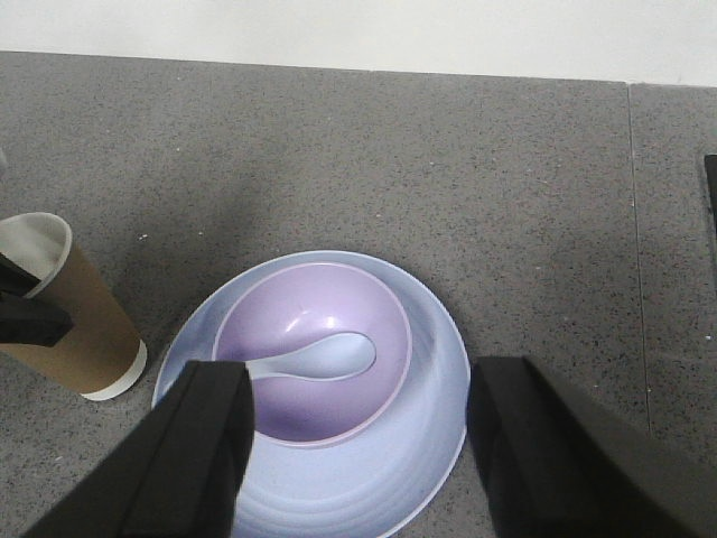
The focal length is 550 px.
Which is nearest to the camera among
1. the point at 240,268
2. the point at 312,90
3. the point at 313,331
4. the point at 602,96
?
the point at 313,331

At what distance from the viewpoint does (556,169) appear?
20.36 inches

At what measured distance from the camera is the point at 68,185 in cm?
57.7

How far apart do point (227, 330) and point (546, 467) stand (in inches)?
12.79

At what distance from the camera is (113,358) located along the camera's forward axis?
0.40 metres

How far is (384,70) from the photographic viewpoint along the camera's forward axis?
633 millimetres

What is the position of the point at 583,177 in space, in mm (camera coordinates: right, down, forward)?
(201, -69, 509)

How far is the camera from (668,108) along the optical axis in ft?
1.80

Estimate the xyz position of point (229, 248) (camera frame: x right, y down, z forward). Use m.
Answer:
(-0.119, -0.005, 0.502)

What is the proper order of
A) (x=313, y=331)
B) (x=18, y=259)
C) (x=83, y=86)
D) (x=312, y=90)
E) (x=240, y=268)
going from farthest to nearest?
(x=83, y=86) → (x=312, y=90) → (x=240, y=268) → (x=313, y=331) → (x=18, y=259)

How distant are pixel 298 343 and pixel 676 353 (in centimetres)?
27.4

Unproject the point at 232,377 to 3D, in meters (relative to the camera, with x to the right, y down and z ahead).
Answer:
(-0.024, 0.023, 0.104)

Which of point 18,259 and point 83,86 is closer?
point 18,259

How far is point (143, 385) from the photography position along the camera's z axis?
431 mm

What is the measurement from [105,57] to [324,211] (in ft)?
1.34

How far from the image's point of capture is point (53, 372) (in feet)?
1.22

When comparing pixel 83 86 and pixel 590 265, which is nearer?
pixel 590 265

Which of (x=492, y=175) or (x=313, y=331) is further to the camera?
(x=492, y=175)

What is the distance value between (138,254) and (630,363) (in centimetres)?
41.5

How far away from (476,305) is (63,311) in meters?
0.29

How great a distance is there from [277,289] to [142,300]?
14.1cm

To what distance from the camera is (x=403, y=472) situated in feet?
1.18

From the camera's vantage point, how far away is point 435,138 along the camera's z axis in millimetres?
558
